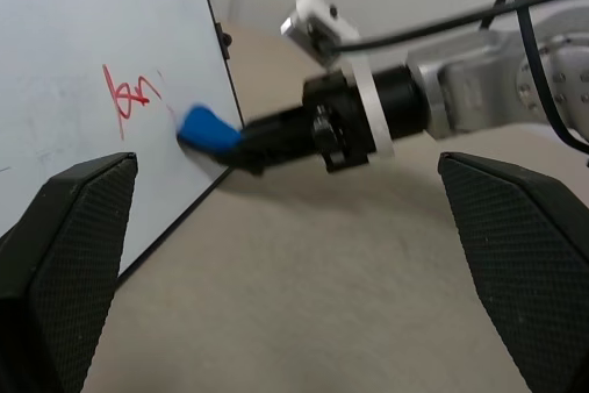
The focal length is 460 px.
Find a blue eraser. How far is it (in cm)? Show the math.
Pixel: (202, 129)
Edge pixels: (185, 117), (227, 149)
Apparent size = √((227 - 185)² + (149 - 117)²) = 53 px
True size ≈ 3.6 cm
Distance from the camera = focal length × true size / apparent size = 460 × 3.6 / 53 = 31.2 cm
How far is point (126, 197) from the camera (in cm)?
9.6
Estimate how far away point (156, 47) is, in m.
0.302
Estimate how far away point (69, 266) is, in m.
0.068
